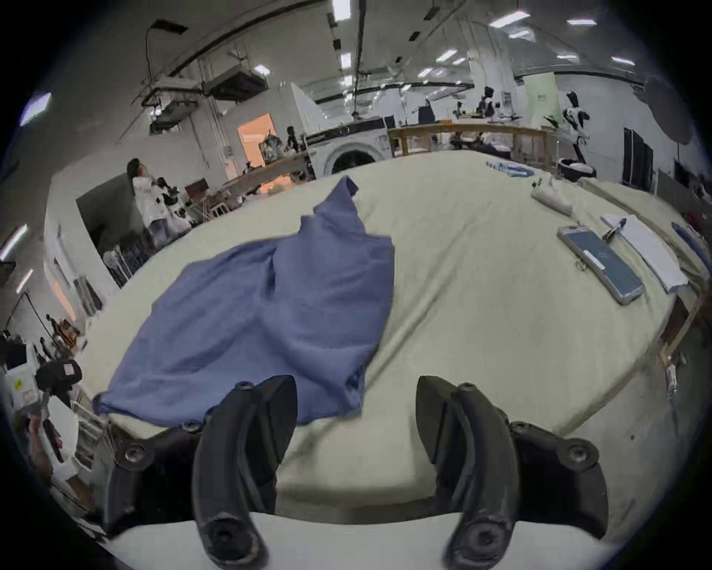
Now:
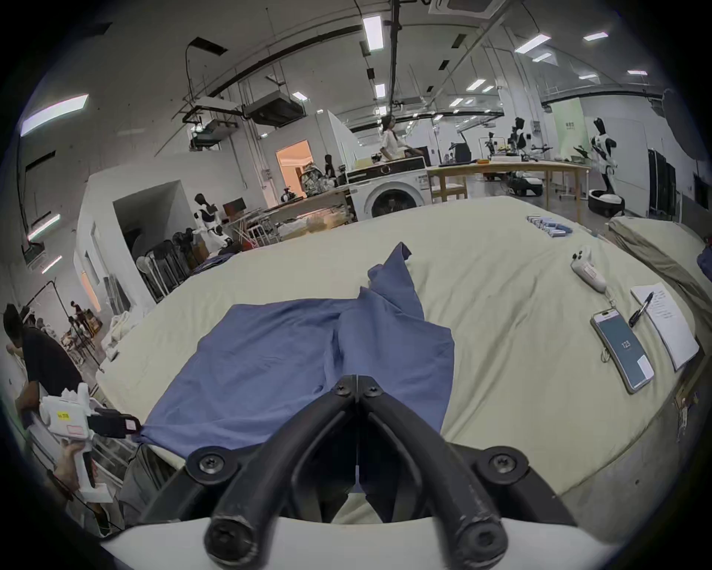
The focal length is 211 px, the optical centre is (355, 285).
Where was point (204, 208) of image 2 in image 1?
[165, 192]
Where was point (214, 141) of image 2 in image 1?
[174, 122]
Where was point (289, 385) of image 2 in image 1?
[225, 318]
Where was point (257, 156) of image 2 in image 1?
[218, 134]
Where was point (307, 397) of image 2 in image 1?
[239, 324]
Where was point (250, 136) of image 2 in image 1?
[210, 114]
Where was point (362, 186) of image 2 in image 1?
[321, 148]
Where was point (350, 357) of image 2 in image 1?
[282, 277]
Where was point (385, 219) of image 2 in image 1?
[341, 174]
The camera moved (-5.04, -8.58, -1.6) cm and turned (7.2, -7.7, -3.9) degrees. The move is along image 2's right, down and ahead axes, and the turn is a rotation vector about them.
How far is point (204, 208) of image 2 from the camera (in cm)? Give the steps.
Same point in image 1: (165, 192)
Lens distortion: too large to triangulate
Depth ≈ 312.0 cm
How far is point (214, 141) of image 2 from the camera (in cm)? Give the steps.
Same point in image 1: (174, 122)
Lens distortion: too large to triangulate
Depth ≈ 429.8 cm
